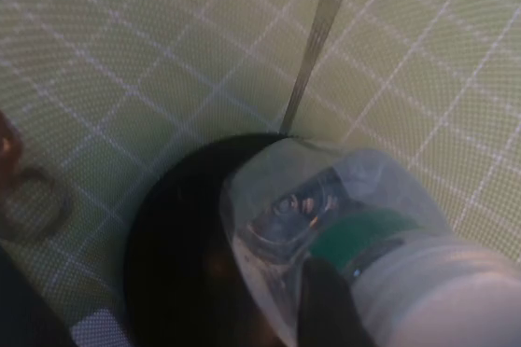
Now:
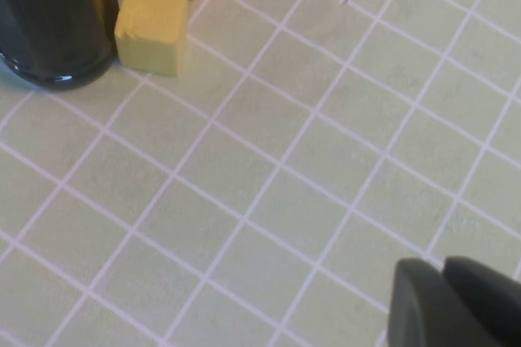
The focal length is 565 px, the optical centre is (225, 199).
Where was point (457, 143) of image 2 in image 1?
out of view
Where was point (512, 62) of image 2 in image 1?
out of view
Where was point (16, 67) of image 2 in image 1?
out of view
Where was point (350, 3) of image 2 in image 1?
out of view
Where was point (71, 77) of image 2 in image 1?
out of view
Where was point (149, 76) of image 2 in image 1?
out of view
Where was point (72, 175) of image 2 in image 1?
out of view
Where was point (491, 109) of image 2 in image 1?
out of view
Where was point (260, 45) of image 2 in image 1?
out of view
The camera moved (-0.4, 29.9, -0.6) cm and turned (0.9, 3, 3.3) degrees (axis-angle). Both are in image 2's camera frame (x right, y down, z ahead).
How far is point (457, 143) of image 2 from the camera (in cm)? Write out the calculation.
In image 1: out of view, so can't triangulate
Depth by eye ~ 35.2 cm
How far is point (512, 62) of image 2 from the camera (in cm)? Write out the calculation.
In image 1: out of view, so can't triangulate
Depth by eye ~ 37.3 cm
